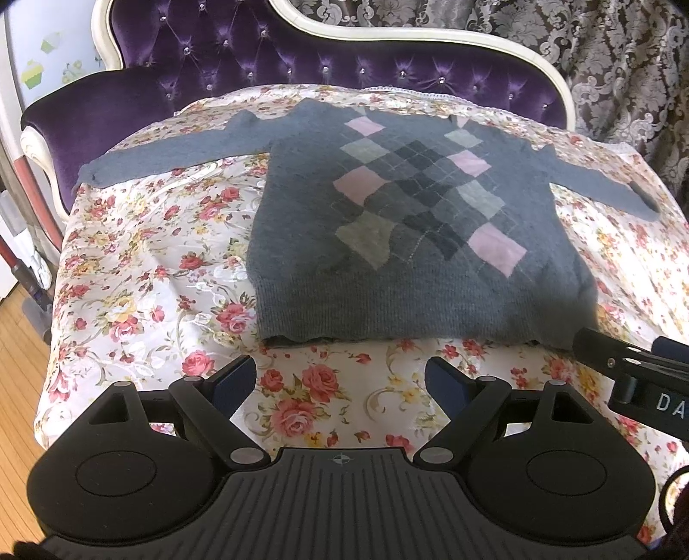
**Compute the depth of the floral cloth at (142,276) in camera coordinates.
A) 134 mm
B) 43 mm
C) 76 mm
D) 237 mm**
D

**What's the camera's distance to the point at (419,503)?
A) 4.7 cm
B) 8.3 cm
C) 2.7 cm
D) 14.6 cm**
A

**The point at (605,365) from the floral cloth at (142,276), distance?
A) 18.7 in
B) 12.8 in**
B

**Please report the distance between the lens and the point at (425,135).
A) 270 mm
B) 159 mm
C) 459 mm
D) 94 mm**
C

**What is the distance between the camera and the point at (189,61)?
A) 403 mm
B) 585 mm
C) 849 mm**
B

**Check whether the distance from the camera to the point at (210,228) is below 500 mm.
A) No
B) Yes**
B

